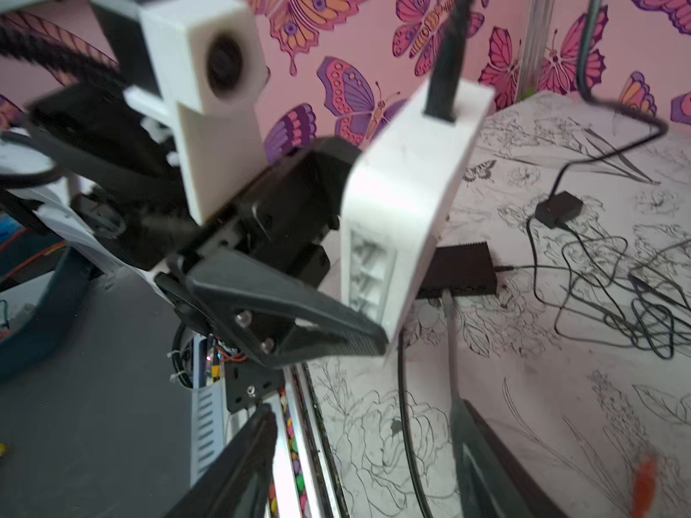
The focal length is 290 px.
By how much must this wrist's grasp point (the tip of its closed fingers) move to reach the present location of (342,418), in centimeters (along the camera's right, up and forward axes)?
(-0.7, -11.8, 23.5)

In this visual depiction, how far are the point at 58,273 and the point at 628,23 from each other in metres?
1.071

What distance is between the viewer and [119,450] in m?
0.371

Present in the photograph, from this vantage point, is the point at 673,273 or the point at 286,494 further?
the point at 673,273

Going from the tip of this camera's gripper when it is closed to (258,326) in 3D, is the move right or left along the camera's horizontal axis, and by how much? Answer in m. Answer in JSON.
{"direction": "left", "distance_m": 0.043}

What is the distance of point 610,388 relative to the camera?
277 mm

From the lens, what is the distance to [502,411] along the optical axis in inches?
11.48

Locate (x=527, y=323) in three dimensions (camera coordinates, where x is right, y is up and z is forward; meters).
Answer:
(0.217, -0.072, 0.339)

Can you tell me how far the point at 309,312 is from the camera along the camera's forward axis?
0.350 ft

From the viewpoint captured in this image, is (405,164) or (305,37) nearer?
(405,164)

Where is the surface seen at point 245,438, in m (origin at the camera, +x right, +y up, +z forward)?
(-0.026, -0.044, 0.079)

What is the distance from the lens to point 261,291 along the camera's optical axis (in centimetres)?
11.2

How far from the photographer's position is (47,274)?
0.555 meters

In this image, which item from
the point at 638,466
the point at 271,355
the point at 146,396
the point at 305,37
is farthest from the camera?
the point at 305,37

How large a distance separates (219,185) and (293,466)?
0.291 m

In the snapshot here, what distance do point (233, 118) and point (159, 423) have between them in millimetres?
395

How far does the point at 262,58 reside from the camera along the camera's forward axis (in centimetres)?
11.8

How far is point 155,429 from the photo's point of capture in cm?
37.7

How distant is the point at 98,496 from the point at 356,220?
18.17 inches

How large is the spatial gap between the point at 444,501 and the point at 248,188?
29.7 centimetres

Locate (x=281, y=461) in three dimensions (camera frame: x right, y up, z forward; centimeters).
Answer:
(-6.7, -20.1, 32.0)

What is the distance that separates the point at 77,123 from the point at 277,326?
137 millimetres

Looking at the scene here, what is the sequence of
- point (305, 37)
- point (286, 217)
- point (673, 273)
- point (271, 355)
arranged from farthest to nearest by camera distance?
point (305, 37)
point (673, 273)
point (286, 217)
point (271, 355)

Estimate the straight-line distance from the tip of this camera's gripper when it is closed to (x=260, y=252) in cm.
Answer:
9.2

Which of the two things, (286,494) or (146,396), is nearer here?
(286,494)

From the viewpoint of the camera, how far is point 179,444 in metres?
0.358

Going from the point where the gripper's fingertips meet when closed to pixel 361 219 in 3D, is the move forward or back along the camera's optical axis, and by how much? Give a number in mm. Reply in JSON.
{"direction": "back", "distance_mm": 23}
